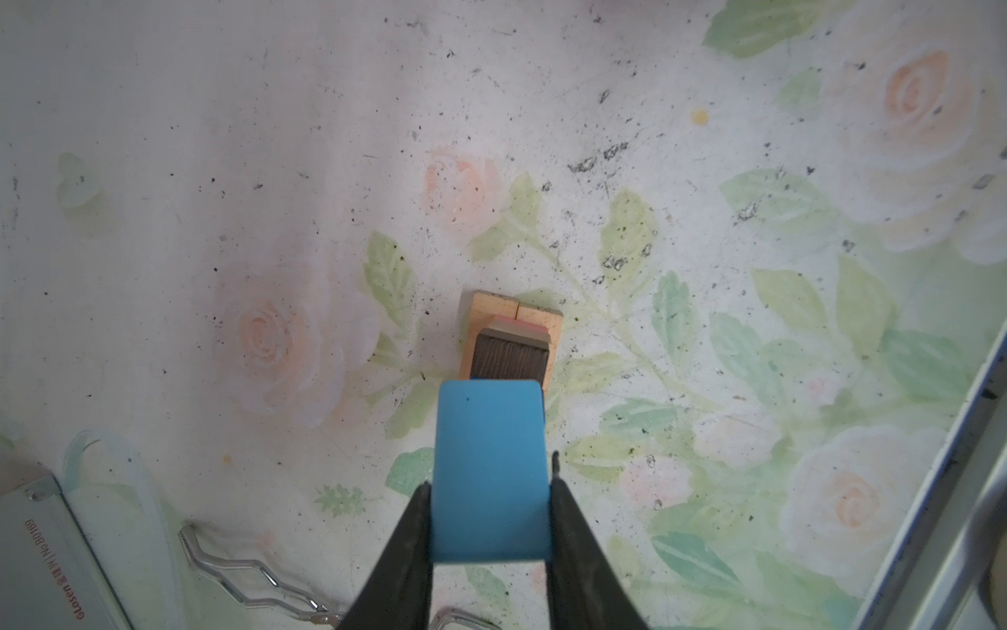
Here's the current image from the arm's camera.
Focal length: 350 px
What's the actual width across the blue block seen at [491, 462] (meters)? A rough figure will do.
Something like 0.03 meters.

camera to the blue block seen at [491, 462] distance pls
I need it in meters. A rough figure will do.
The camera is 0.09 meters from the blue block seen at [491, 462].

